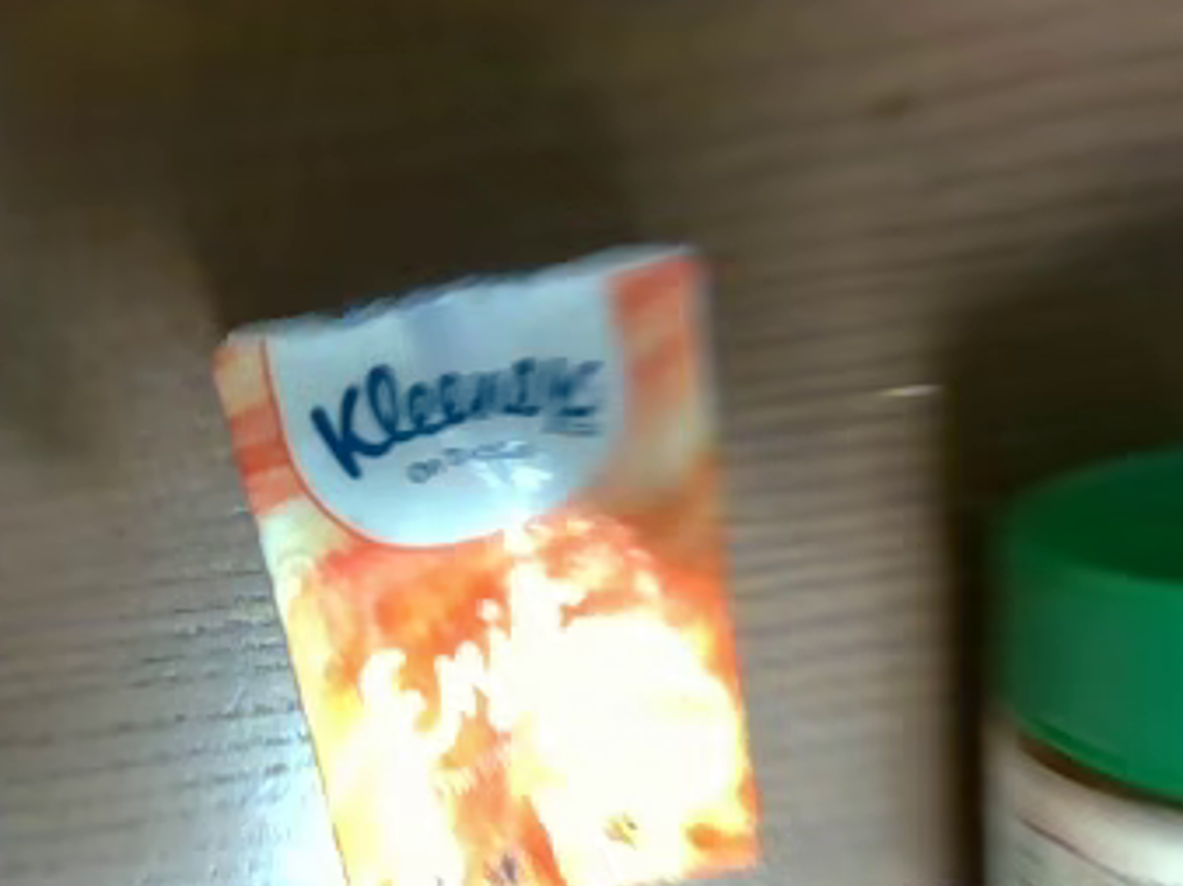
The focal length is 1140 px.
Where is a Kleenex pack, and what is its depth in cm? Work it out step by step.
Pixel: (498, 579)
Endpoints: (293, 657), (727, 565)
Size in the image = √((727 − 293)² + (657 − 565)²) = 444 px
Physical size ≈ 4.6 cm
Distance from the camera = focal length × physical size / size in the image = 1140 × 4.6 / 444 = 11.8 cm
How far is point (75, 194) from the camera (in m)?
0.128
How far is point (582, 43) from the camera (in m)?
0.128
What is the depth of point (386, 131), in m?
0.129
